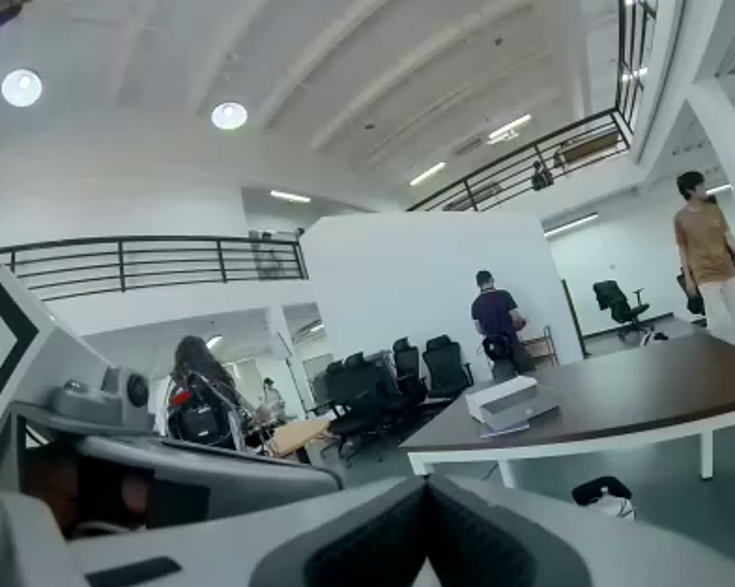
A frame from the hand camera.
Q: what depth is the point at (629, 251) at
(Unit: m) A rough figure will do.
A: around 4.0m
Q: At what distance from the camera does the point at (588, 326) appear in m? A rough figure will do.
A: around 4.5m
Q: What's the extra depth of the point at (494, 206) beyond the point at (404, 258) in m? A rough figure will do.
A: around 0.6m
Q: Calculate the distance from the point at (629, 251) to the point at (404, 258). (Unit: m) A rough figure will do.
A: around 4.4m
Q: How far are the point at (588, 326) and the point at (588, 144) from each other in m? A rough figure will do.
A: around 3.5m
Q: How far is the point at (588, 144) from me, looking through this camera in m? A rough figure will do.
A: around 3.7m
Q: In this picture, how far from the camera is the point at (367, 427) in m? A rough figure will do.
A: around 3.0m
